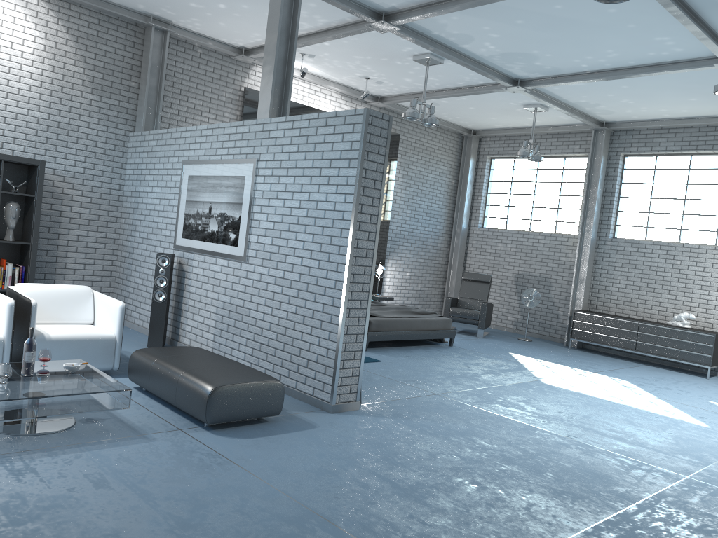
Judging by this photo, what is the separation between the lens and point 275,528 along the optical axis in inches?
118

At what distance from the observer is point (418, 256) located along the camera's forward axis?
41.1 feet

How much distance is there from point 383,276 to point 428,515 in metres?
7.91

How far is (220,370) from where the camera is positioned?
464 cm

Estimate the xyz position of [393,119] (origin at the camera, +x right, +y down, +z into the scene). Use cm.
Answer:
(65, -279, 1160)

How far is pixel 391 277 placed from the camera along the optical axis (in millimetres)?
12044

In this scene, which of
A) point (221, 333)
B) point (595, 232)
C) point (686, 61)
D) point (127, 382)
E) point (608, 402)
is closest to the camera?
point (127, 382)

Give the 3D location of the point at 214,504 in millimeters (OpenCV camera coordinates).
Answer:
(-742, 1209, 3186)

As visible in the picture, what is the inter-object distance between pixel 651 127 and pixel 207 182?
300 inches

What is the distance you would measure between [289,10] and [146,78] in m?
2.76

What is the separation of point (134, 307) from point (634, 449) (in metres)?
5.87

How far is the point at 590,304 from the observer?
11.1m

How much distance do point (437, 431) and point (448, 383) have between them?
1.89 metres

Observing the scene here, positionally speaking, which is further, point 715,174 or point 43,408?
point 715,174

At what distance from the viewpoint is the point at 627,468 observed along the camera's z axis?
4560 mm

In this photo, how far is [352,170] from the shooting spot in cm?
508

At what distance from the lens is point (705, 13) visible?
236 inches

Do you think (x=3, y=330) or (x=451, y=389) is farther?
(x=451, y=389)

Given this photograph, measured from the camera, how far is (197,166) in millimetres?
6858

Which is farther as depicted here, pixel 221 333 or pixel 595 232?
pixel 595 232

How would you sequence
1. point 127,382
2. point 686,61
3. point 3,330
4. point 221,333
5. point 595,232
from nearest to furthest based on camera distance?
point 3,330 → point 127,382 → point 221,333 → point 686,61 → point 595,232

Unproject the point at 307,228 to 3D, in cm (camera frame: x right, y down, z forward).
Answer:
(-45, -35, 545)

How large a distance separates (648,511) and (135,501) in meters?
2.98
